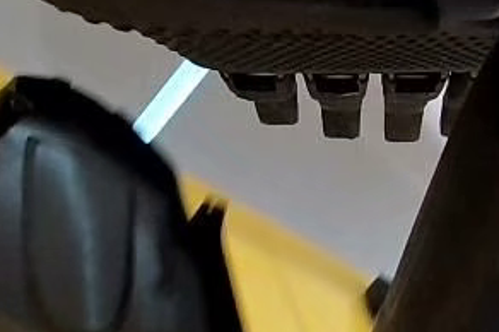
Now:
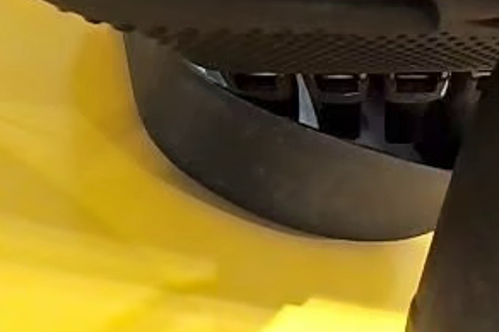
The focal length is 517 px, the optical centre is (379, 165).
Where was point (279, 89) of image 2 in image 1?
on the gripper
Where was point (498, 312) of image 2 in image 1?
on the gripper
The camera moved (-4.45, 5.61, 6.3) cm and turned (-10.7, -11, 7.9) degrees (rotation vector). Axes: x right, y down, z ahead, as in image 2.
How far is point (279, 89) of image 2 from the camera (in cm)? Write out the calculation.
Match in image 1: it moves with the camera, so can't triangulate
Estimated depth ≈ 12.8 cm
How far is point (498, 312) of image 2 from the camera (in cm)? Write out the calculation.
Match in image 1: it moves with the camera, so can't triangulate
Estimated depth ≈ 7.6 cm
